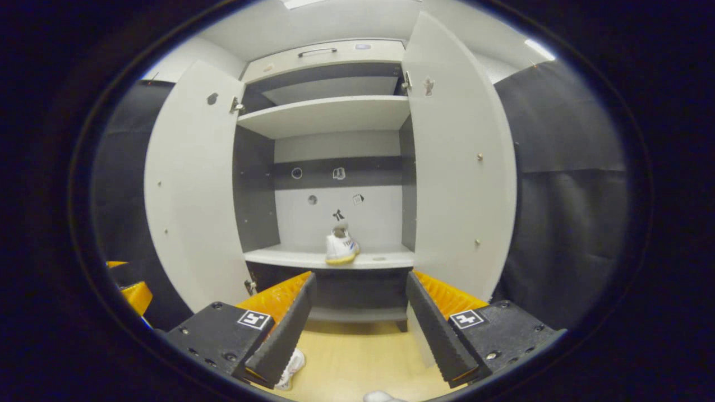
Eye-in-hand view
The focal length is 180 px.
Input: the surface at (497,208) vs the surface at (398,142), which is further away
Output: That would be the surface at (398,142).
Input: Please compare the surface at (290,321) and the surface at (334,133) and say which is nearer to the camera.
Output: That's the surface at (290,321).
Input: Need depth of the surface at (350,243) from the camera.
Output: I'd estimate 420 mm.
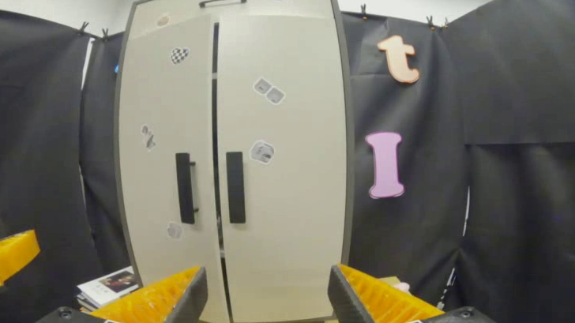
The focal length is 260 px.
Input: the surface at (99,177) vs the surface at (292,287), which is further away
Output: That would be the surface at (99,177).
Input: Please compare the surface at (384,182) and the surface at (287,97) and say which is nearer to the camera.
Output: That's the surface at (287,97).
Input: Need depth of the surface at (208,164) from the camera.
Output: I'd estimate 420 mm.
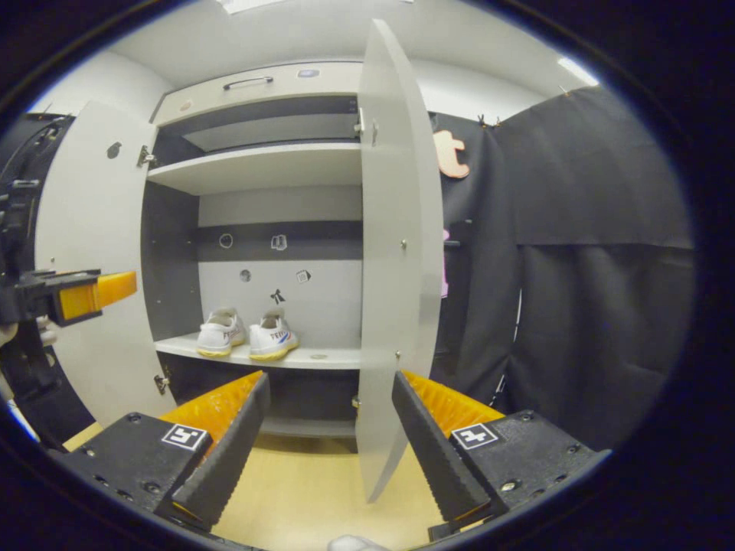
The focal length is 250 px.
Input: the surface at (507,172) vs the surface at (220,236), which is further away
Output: That would be the surface at (507,172).
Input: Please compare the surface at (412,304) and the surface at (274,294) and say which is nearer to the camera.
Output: That's the surface at (412,304).
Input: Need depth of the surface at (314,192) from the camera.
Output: I'd estimate 647 mm.
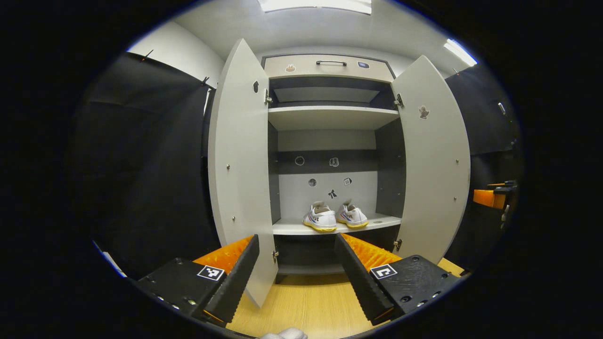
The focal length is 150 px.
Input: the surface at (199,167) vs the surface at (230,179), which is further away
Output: That would be the surface at (199,167).
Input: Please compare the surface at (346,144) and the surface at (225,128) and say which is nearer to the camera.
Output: That's the surface at (225,128).
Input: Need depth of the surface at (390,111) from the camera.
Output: I'd estimate 405 mm.
